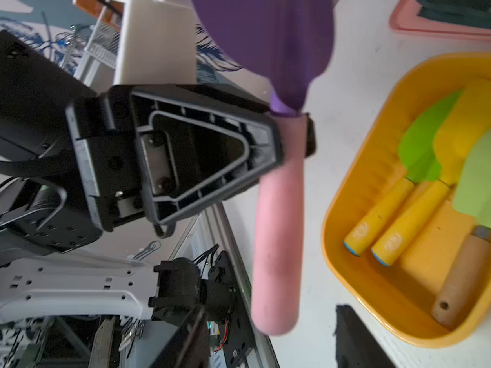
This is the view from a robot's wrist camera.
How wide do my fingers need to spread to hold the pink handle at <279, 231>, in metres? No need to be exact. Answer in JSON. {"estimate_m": 0.02}
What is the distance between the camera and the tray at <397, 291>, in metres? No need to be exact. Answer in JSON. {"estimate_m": 0.28}
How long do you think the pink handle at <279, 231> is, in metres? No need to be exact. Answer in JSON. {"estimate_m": 0.09}
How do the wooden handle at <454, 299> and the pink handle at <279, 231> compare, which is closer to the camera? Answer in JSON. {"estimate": "pink handle"}
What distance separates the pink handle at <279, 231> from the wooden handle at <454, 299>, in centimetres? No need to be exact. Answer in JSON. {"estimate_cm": 22}
